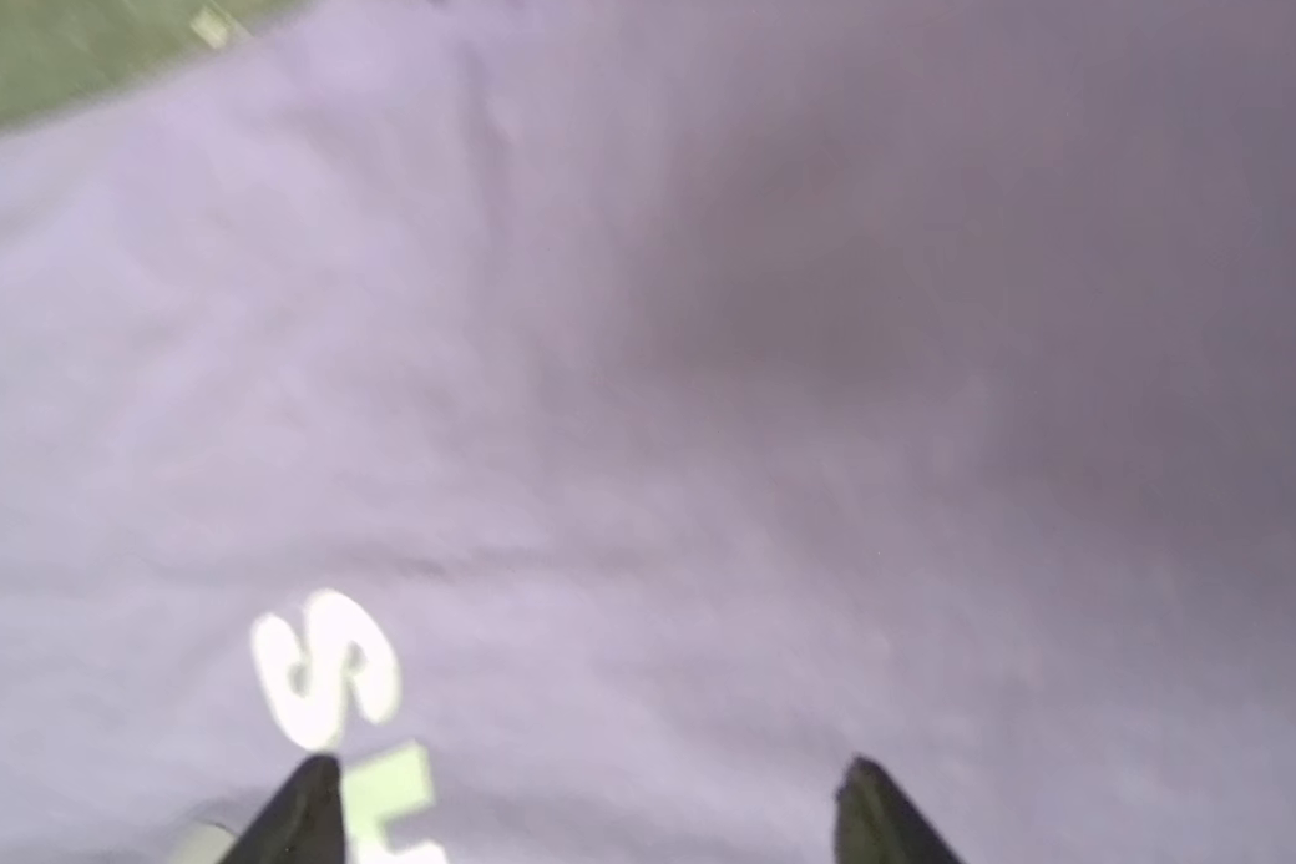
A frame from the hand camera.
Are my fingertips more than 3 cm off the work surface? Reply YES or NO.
YES.

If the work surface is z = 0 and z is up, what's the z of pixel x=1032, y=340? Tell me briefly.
Relative to the work surface, the height of pixel x=1032, y=340 is 0.0 cm.

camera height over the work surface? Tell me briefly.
The camera is 14.5 cm above the work surface.

